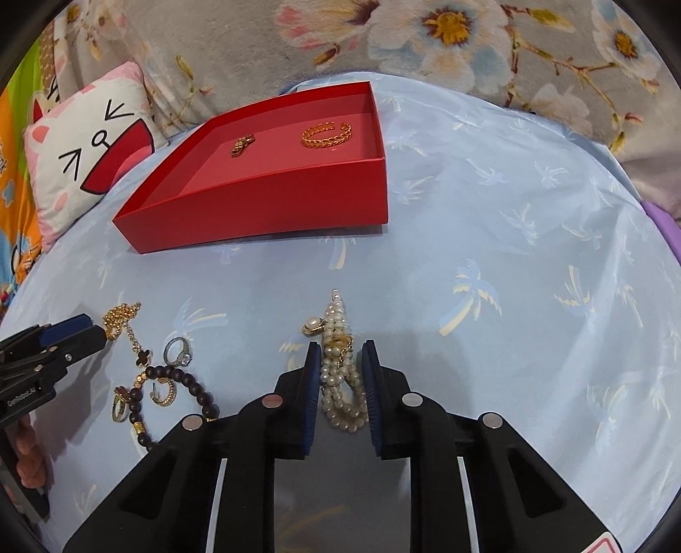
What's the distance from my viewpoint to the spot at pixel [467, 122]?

25.2 centimetres

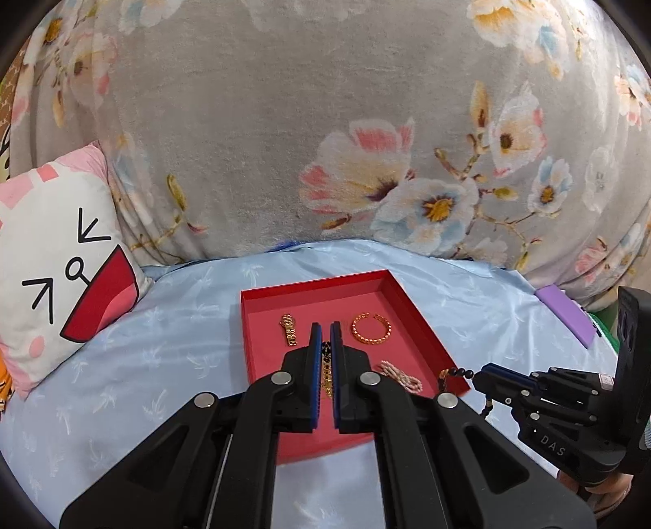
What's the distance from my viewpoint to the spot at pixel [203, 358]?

30.0 centimetres

